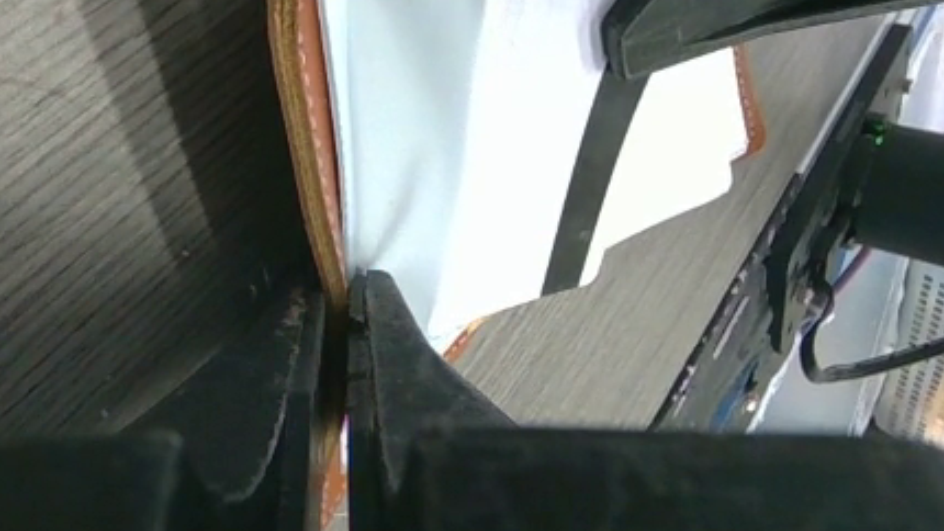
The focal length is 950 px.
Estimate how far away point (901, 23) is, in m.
0.54
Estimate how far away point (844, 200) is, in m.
0.45
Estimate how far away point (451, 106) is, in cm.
15.6
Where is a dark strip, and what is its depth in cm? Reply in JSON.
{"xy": [620, 93], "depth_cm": 18.6}
